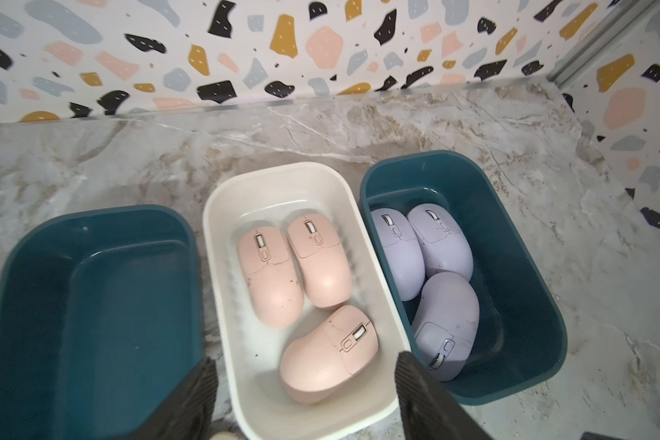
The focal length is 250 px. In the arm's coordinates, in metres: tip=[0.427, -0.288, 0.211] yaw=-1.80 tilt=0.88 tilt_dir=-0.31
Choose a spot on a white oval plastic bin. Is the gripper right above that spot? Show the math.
White oval plastic bin: pixel (296, 185)
Where the gripper would land: (284, 351)
Gap right in the picture ≈ 0.009 m
Gap up in the picture ≈ 0.171 m
Picture right, in the arm's axes = (cos(yaw), sin(yaw)) = (cos(-1.80), sin(-1.80)) = (-0.227, -0.974)
Picture up, in the arm's axes = (-sin(yaw), cos(yaw)) = (0.974, -0.227)
Move = gap right × picture right + gap up × picture up = 0.009 × (-0.227, -0.974) + 0.171 × (0.974, -0.227) = (0.165, -0.048) m
New position = tip + move = (0.427, -0.288) + (0.165, -0.048) = (0.592, -0.336) m
Distance to move = √(0.165² + (-0.048)²) = 0.172 m
Lined up (within 0.02 m)? 0.172 ≥ 0.02, so no
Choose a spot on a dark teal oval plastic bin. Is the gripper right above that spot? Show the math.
Dark teal oval plastic bin: pixel (47, 284)
Where the gripper would land: (284, 351)
Gap right in the picture ≈ -0.238 m
Gap up in the picture ≈ 0.058 m
Picture right, in the arm's axes = (cos(yaw), sin(yaw)) = (cos(-1.80), sin(-1.80)) = (-0.227, -0.974)
Picture up, in the arm's axes = (-sin(yaw), cos(yaw)) = (0.974, -0.227)
Move = gap right × picture right + gap up × picture up = -0.238 × (-0.227, -0.974) + 0.058 × (0.974, -0.227) = (0.111, 0.219) m
New position = tip + move = (0.427, -0.288) + (0.111, 0.219) = (0.538, -0.069) m
Distance to move = √(0.111² + 0.219²) = 0.246 m
Lined up (within 0.02 m)? 0.246 ≥ 0.02, so no
